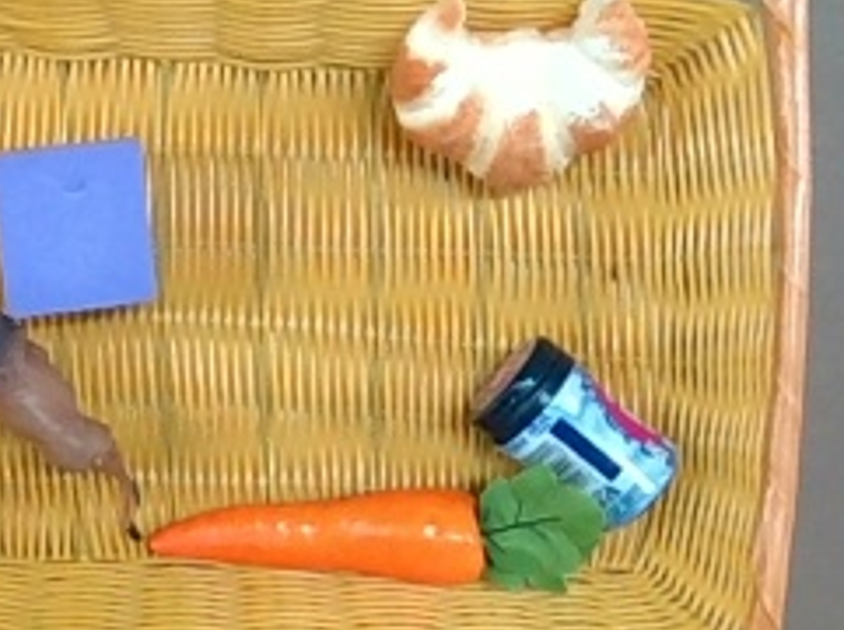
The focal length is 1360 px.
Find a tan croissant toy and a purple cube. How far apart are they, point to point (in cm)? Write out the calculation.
Tan croissant toy: pixel (513, 106), depth ≈ 52.0 cm
Purple cube: pixel (75, 246), depth ≈ 52.3 cm
Difference in the image plane ≈ 17.7 cm
Depth difference = 52.3 - 52.0 = 0.3 cm
Straight-line distance = √(difference in the image plane² + depth difference²) = √(17.7² + 0.3²) = 17.7 cm
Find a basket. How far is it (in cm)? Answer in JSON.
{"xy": [348, 285], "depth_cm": 58.6}
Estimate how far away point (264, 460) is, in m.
0.598
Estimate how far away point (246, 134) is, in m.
0.574
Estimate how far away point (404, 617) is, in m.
0.575
